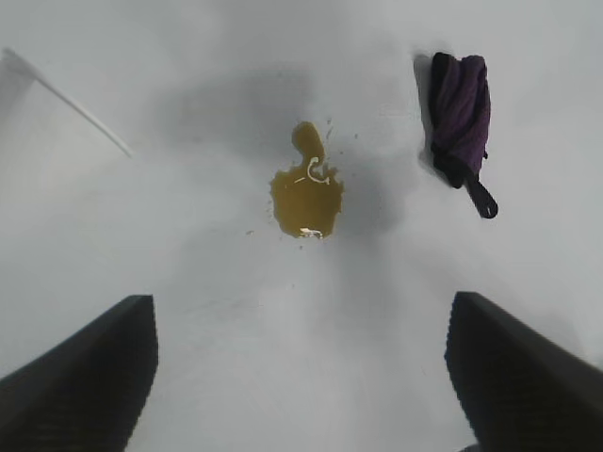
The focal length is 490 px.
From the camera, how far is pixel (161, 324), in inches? around 11.9 in
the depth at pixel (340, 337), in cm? around 37.1 cm
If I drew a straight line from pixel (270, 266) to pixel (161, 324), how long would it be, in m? around 0.081 m
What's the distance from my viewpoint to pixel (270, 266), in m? around 0.340 m
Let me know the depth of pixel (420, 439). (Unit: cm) around 41.6 cm
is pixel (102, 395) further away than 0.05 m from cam yes
